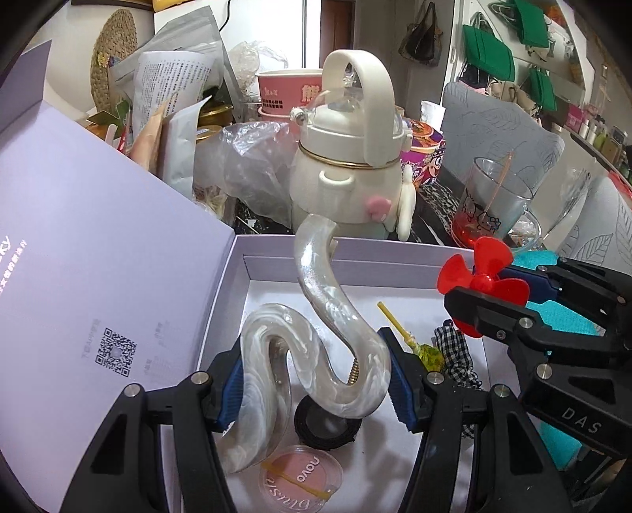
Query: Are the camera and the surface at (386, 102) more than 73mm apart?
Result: yes
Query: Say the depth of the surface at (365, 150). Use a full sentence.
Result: The range from the camera to the surface at (365, 150) is 139mm.
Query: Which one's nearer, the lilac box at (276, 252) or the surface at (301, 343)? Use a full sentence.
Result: Of the lilac box at (276, 252) and the surface at (301, 343), the camera is closer to the surface at (301, 343).
